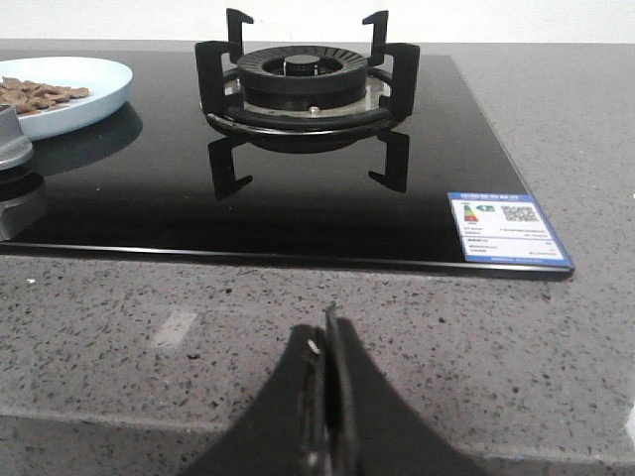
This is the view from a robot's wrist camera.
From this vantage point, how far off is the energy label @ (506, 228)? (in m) 0.249 m
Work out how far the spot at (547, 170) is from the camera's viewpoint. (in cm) 32.2 cm
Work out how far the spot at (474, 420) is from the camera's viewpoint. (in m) 0.161 m
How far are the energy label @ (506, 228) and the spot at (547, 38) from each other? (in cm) 52.9 cm
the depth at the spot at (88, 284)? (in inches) 8.8 in
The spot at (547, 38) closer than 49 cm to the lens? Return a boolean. false
